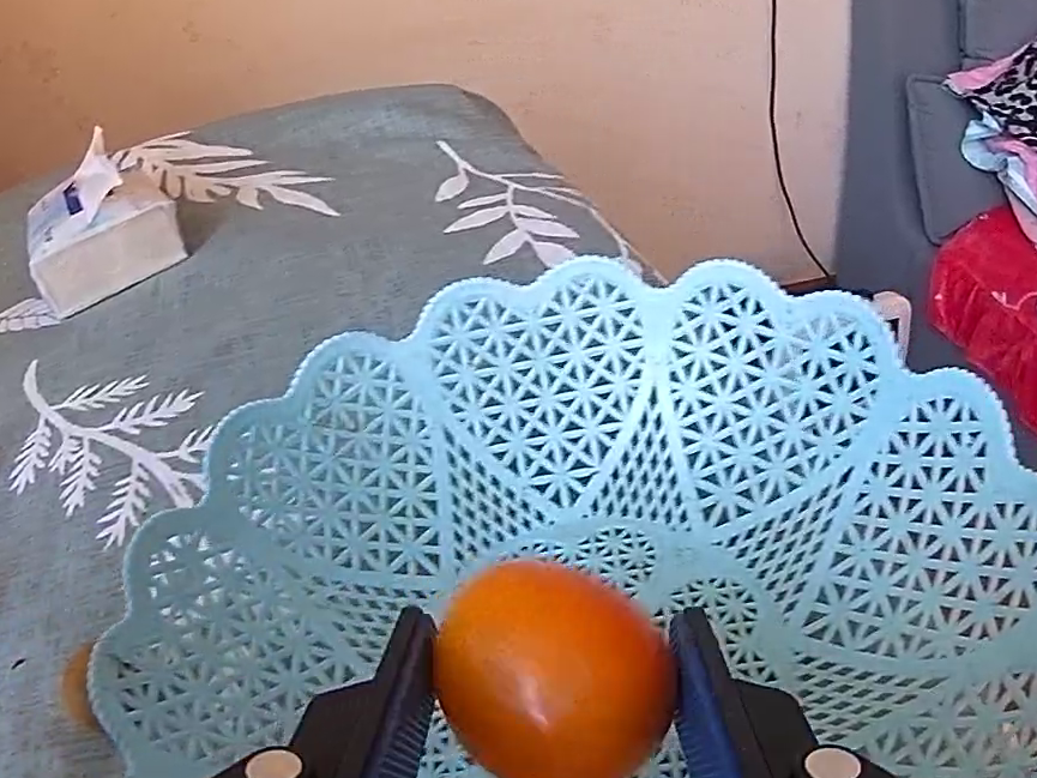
### To bring the orange at (550, 668) to the light blue lattice fruit basket at (736, 446), should the robot move it toward the left or the right side of the image?
Right.

### The orange at (550, 668) is fixed. To meet it, should the light blue lattice fruit basket at (736, 446) go farther from the camera or closer to the camera? Reply with one of those two words.
Closer.

### Down or up: in the picture, where is the orange at (550, 668) compared with the light blue lattice fruit basket at (736, 446)?
Down.

### Is the orange at (550, 668) narrow enough to go between the gripper's fingers at their full opening of 9cm? Return a boolean.
True

